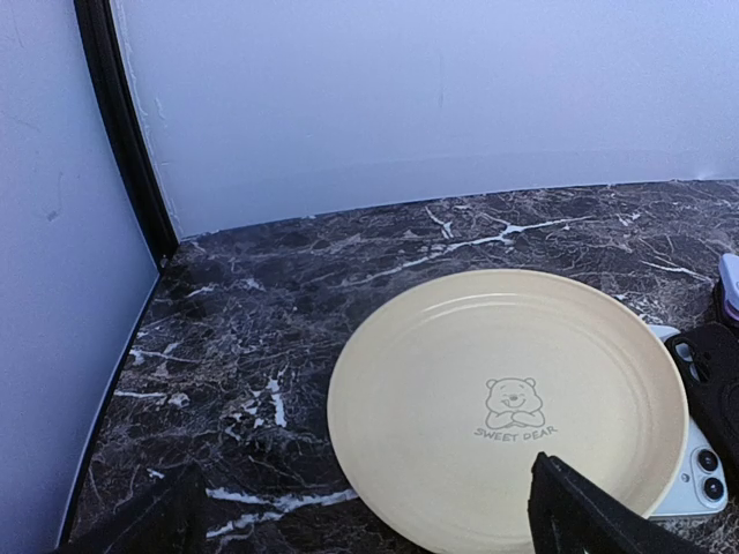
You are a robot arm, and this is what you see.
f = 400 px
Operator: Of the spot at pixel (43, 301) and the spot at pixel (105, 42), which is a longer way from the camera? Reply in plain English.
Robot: In this photo, of the spot at pixel (43, 301) and the spot at pixel (105, 42), the more distant one is the spot at pixel (105, 42).
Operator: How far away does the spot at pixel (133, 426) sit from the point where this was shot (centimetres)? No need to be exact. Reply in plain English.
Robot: In camera coordinates, the spot at pixel (133, 426) has a depth of 22 cm.
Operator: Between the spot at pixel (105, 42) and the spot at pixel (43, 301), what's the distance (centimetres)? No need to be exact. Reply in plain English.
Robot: The spot at pixel (105, 42) and the spot at pixel (43, 301) are 27 cm apart.
